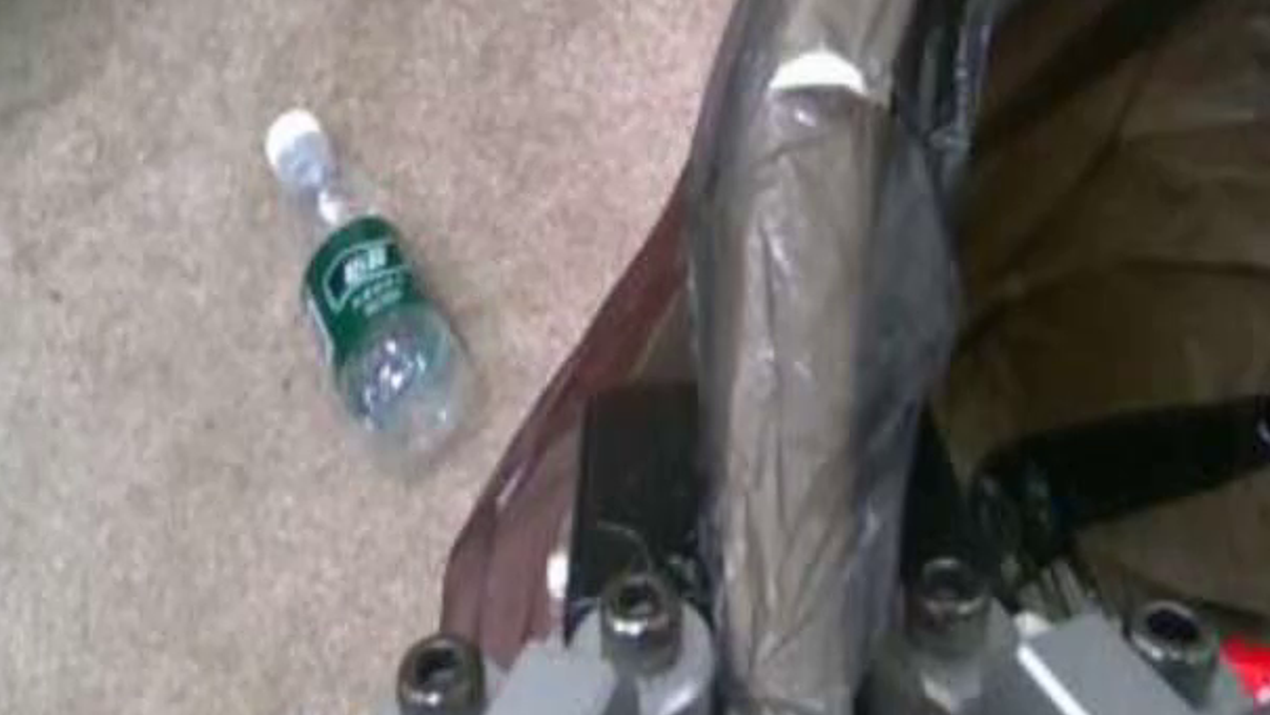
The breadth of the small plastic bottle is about 0.058 metres.
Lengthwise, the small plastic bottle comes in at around 0.196 metres.
